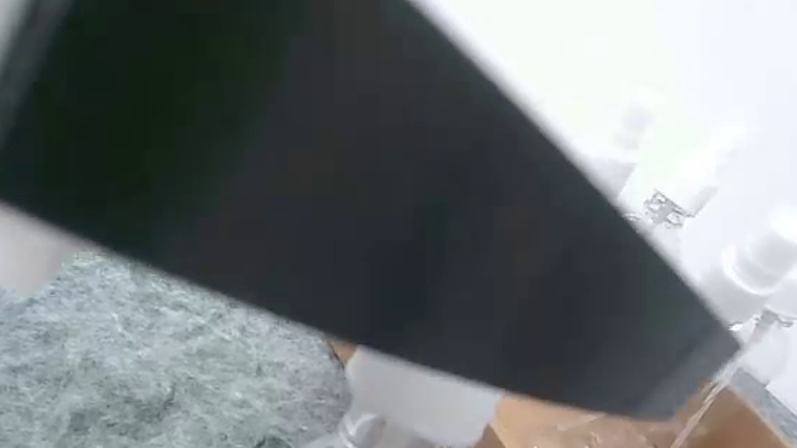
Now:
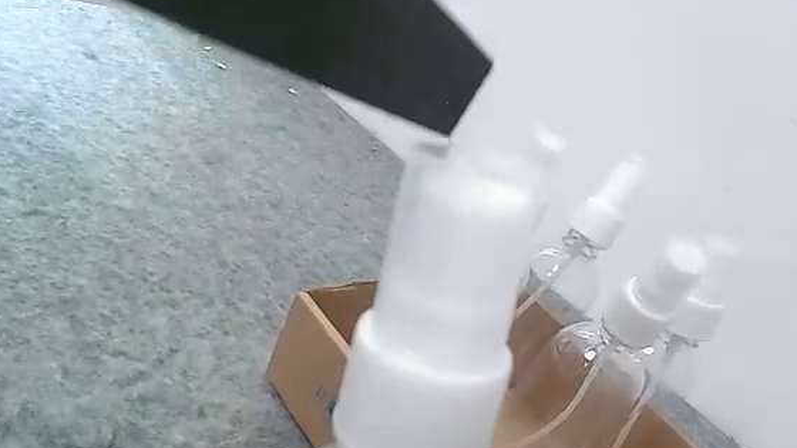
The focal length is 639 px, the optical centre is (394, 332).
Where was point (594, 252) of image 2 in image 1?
[680, 219]
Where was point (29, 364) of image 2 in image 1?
[90, 314]
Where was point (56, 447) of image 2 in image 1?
[117, 399]
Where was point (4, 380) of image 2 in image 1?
[67, 329]
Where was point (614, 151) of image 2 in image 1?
[699, 111]
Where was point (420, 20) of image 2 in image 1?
on the gripper
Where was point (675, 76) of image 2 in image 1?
[772, 30]
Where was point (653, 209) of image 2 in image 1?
[739, 176]
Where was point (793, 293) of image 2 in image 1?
out of view
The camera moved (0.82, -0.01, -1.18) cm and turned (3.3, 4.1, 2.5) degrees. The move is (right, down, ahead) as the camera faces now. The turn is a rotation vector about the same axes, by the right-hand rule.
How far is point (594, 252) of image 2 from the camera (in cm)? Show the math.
In image 1: (680, 219)
Lens distortion: small
With the camera's turn undone = (680, 219) rotated by (-3.3, -4.1, -2.5) degrees = (620, 248)
Shift in x = 620 − 594 = 26 px
Pixels from centre = 620 − 394 = 226 px
Depth = (focal length × move right − pixels from centre × move ahead) ÷ shift = (639 × 0.82 − 226 × (-1.18)) ÷ 26 = (523.98 − (-266.68)) ÷ 26 = 790.66 ÷ 26 = 30.4 cm
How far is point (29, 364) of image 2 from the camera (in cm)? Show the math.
In image 1: (90, 314)
Lens distortion: small
With the camera's turn undone = (90, 314) rotated by (-3.3, -4.1, -2.5) degrees = (32, 366)
Shift in x = 32 − 29 = 3 px, too small to triangulate
Depth ≈ 25.8 cm
